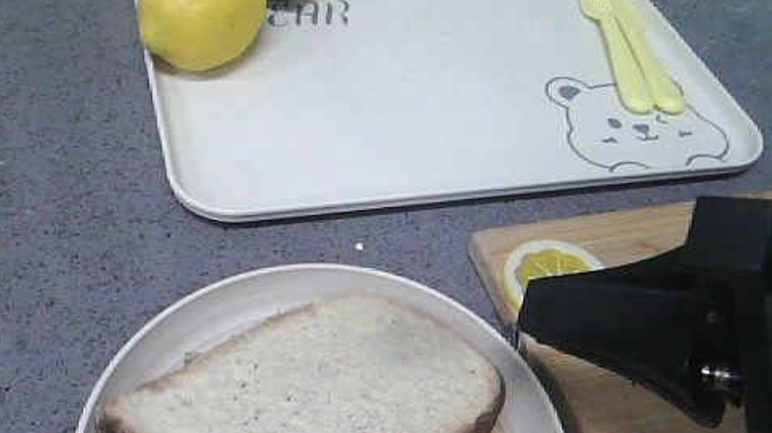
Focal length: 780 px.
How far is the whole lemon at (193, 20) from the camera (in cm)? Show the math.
True size ≈ 7.3 cm
Edges: (138, 20), (264, 20)
Size in pixels = 264 − 138 = 126 px
Depth = focal length × true size / size in pixels = 780 × 7.3 / 126 = 45.2 cm
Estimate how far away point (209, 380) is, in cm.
30.1
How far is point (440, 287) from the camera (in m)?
0.411
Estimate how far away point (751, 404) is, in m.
0.233
